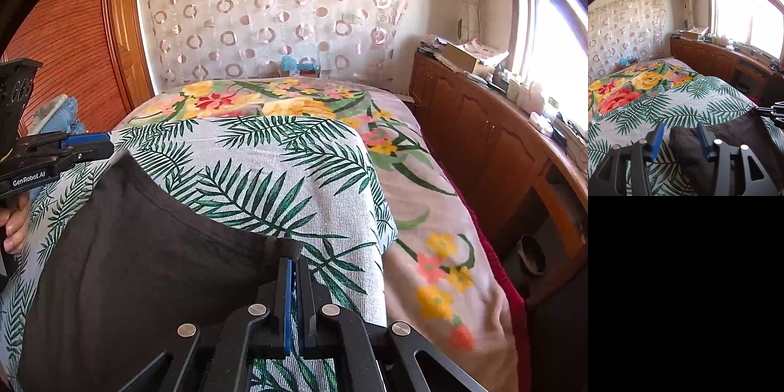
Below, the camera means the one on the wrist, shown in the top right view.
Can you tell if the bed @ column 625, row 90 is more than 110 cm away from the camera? No
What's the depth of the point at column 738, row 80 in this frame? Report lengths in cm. 129.0 cm
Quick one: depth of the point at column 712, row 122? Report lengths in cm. 19.0 cm
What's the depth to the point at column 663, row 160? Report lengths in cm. 12.6 cm
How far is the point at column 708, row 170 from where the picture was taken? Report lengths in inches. 4.2 in
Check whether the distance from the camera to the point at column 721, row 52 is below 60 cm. No
